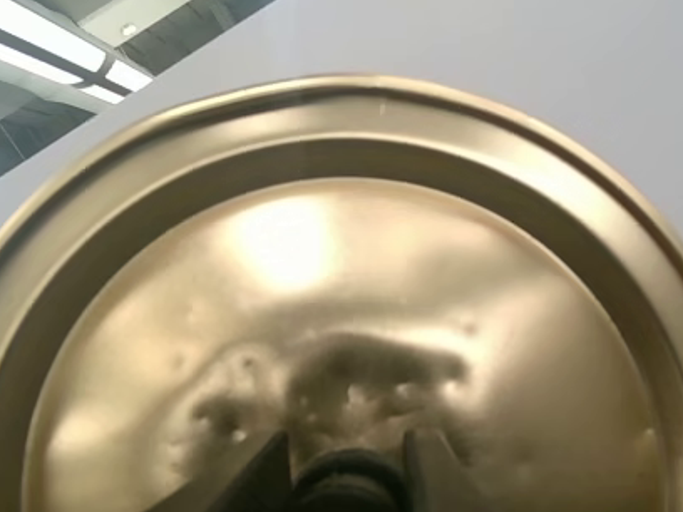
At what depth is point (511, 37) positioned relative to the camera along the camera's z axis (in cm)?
38.1

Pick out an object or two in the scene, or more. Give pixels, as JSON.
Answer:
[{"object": "round gold lid", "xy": [375, 238]}]

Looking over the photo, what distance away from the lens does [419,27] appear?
0.39 meters

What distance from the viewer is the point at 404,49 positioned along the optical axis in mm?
392

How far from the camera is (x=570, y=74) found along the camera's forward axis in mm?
369

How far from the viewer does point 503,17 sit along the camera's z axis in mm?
385
